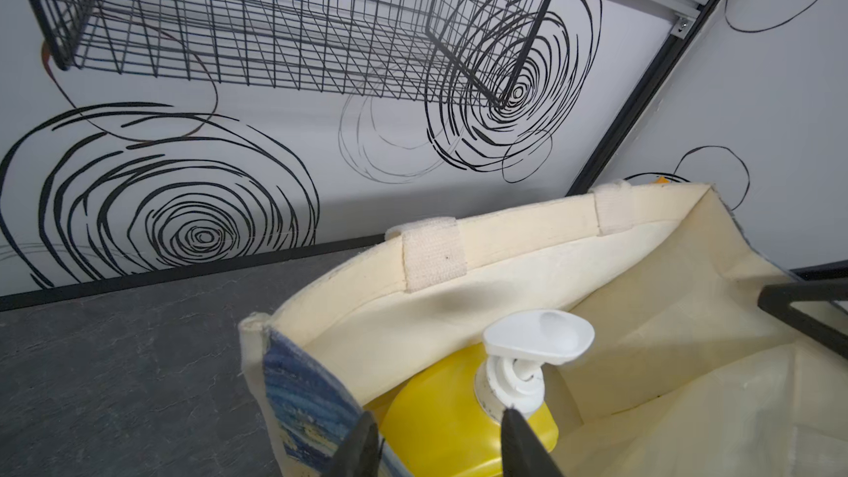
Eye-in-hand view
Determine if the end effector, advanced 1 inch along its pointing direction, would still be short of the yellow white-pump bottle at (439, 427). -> yes
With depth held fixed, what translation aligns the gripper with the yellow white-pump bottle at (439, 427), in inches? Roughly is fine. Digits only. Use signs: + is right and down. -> 0, 4
